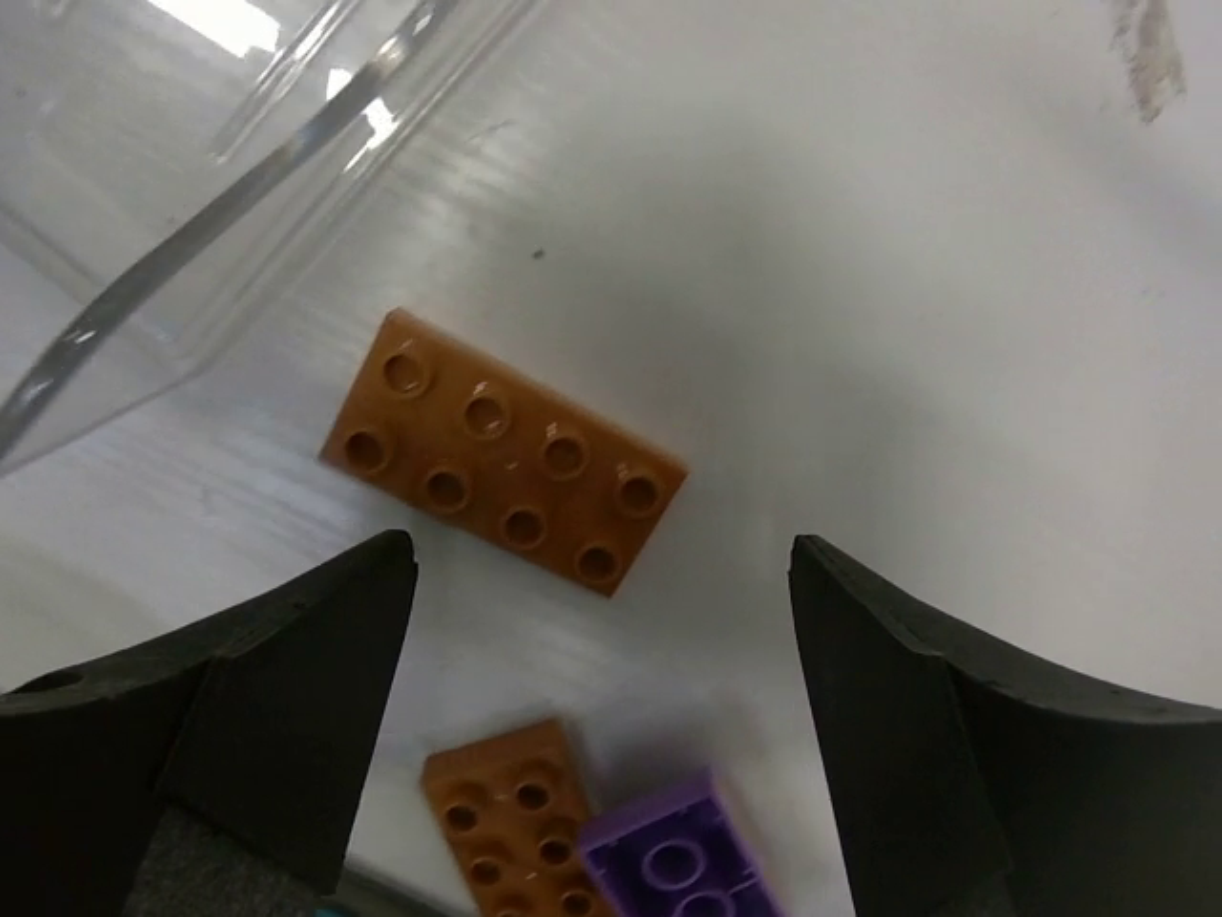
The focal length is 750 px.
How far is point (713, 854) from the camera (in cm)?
15.9
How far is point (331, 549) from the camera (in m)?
0.152
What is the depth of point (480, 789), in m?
0.163
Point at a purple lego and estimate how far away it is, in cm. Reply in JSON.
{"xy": [669, 854], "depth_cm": 15.9}
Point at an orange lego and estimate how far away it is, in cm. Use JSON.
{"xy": [443, 428], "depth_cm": 13.8}
